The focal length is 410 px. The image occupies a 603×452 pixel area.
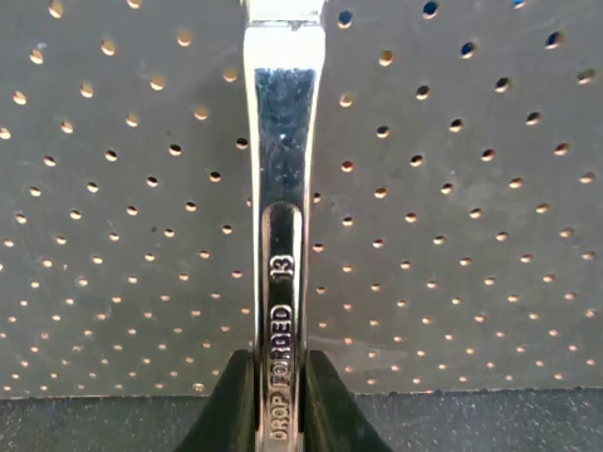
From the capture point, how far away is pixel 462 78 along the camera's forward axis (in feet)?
0.459

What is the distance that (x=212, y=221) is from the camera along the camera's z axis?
0.571ft

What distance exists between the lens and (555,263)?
0.191m

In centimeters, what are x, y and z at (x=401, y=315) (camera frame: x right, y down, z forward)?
(5.0, 4.6, 21.2)

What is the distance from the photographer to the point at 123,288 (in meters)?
0.198

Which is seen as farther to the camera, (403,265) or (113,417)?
(113,417)

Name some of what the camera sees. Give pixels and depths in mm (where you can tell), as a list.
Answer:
- chrome wrench (282, 188)
- pegboard (63, 226): 174 mm

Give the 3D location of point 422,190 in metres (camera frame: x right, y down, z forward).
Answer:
(0.048, -0.014, 0.166)

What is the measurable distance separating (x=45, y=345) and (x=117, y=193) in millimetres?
127

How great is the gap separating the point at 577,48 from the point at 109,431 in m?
0.299

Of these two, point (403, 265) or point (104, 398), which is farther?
point (104, 398)

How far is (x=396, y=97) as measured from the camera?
14.3 cm

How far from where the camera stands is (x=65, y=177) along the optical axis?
0.160 m

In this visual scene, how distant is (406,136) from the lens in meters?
0.152

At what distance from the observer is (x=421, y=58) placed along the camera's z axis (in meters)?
0.136

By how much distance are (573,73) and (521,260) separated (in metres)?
0.083

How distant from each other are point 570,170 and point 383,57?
0.087 meters

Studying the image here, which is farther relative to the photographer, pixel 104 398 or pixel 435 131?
pixel 104 398
